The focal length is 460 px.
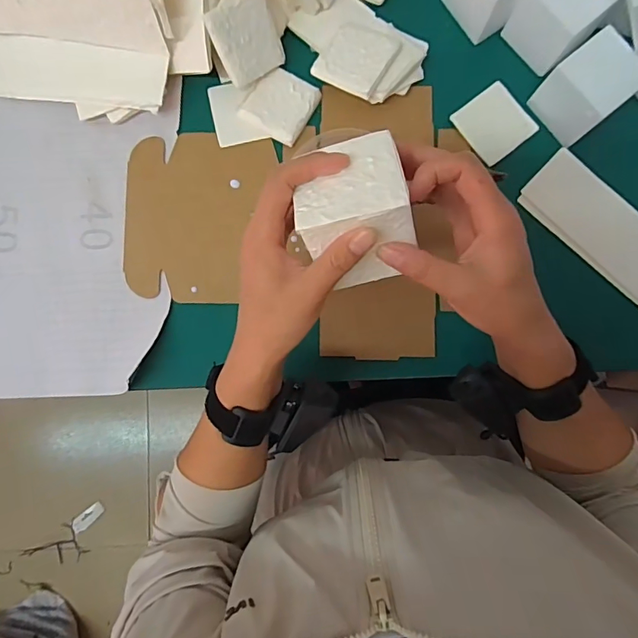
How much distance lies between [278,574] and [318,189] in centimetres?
24.6

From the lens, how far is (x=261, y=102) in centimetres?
47.1

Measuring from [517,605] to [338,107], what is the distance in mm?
453

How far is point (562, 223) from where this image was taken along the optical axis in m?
0.467

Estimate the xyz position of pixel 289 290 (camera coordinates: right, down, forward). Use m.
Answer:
(-0.019, -0.018, 0.288)

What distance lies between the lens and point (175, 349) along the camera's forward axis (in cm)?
46.8

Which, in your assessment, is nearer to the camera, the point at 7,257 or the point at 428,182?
the point at 428,182

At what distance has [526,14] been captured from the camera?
451 mm

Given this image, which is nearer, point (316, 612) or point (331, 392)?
point (316, 612)

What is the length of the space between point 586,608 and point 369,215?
245mm

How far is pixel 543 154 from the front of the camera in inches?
18.82

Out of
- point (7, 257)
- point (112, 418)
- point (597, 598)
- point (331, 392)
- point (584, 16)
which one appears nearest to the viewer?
point (597, 598)

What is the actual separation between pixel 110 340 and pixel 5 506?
1024 millimetres

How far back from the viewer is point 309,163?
0.942 ft

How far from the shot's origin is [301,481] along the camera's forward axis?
1.702 ft

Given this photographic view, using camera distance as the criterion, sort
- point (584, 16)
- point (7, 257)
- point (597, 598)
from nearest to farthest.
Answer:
point (597, 598), point (584, 16), point (7, 257)

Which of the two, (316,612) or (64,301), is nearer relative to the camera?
(316,612)

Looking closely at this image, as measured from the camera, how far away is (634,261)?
46.2 centimetres

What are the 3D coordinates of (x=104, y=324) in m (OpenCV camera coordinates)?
(-0.220, 0.006, 0.467)

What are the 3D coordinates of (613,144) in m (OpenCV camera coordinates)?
(0.336, -0.199, 0.520)

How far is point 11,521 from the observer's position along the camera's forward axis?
3.818 feet

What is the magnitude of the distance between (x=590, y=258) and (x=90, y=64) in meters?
0.551

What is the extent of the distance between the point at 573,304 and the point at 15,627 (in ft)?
4.503
